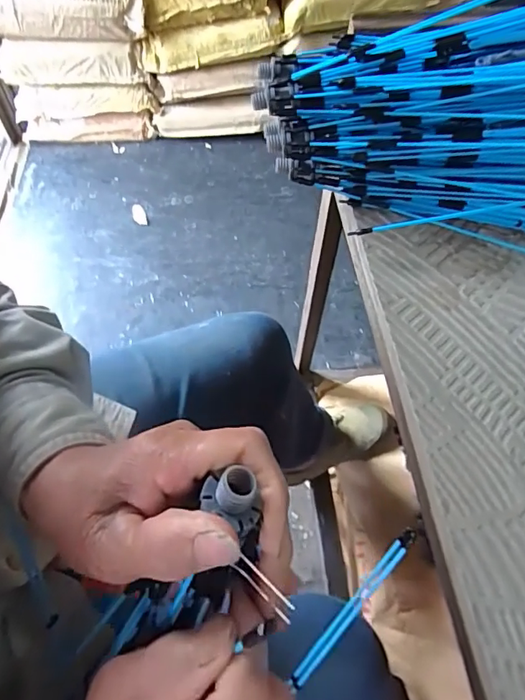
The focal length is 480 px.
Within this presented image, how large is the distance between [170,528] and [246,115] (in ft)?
4.692

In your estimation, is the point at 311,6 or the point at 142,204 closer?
the point at 311,6

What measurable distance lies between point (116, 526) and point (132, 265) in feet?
3.712

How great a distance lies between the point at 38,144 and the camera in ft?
4.546

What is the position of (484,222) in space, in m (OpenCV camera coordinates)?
(0.185, -0.113, 0.390)

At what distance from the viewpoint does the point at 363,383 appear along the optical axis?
997 millimetres

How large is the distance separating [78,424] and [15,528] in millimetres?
153

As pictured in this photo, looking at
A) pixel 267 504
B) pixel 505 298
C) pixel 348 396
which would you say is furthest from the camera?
pixel 348 396

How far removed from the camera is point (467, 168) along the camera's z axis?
35.5cm

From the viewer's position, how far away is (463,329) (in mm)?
355

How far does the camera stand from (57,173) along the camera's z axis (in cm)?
136.6

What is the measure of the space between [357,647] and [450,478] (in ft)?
0.688

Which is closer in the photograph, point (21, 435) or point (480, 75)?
point (21, 435)

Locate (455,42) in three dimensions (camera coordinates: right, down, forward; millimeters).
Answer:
(139, -223, 303)

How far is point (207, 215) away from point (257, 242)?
169mm

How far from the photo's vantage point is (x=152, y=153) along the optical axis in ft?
4.630

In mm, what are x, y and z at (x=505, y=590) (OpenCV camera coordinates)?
(126, 116, 294)

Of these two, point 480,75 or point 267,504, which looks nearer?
point 267,504

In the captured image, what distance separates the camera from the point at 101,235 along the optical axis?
1261 mm

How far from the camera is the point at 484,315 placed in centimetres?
36.2

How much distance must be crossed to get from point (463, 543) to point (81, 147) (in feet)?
5.003

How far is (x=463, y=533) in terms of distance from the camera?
0.303 m

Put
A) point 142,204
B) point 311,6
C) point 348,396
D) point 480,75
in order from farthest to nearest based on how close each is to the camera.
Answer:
point 142,204, point 311,6, point 348,396, point 480,75
